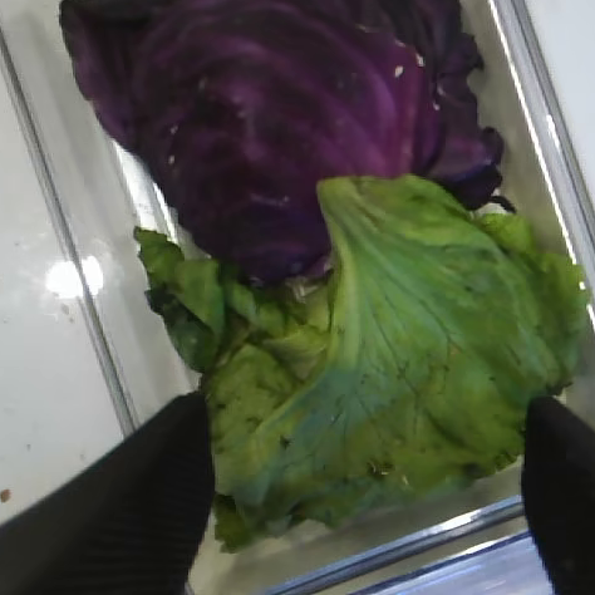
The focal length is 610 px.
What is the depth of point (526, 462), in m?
0.107
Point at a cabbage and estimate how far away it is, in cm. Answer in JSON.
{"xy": [246, 98], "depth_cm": 16.5}
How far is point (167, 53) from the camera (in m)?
0.176
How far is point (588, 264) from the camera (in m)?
0.181
